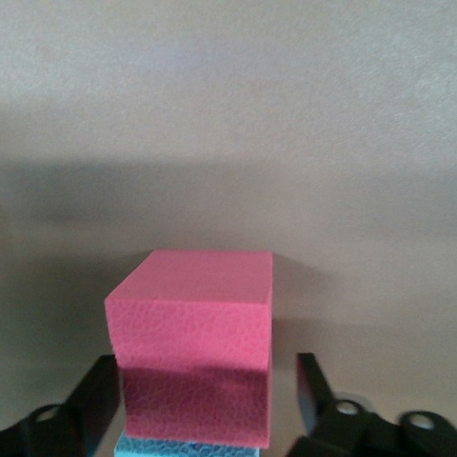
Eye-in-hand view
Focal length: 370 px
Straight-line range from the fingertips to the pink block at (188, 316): 5.0 cm.
